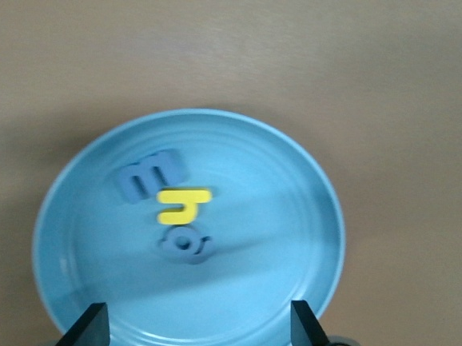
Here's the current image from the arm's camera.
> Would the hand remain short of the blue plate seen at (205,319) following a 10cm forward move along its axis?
no
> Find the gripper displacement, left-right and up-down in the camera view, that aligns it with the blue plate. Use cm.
right by 0.0cm, then down by 4.3cm
